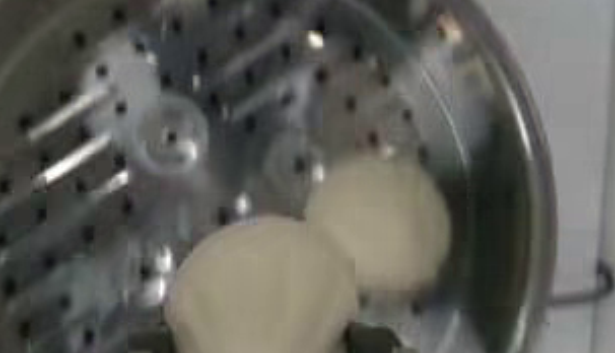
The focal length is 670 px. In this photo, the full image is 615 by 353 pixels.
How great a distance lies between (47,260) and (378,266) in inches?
6.74

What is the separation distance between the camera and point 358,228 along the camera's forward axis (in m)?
0.329

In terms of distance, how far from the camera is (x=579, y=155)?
1.861 ft

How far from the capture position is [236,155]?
366 millimetres

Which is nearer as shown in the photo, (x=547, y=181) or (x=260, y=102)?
(x=547, y=181)

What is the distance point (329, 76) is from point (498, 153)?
0.333ft

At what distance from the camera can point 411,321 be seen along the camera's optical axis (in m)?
0.367

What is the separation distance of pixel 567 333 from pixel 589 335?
0.018m

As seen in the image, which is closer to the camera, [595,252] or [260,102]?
[260,102]

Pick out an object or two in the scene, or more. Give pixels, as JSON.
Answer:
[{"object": "baozi", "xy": [260, 311]}]

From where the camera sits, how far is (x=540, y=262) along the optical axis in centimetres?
31.8

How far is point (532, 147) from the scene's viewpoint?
0.322m

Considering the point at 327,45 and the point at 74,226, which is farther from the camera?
the point at 327,45

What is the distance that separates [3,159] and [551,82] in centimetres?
43.1

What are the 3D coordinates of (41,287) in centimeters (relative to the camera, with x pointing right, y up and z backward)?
(-14.0, -5.8, -33.7)

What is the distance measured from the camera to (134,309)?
34.7 centimetres

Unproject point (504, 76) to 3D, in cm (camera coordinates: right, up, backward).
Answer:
(9.0, 4.7, -32.5)

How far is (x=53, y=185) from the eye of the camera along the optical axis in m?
0.345
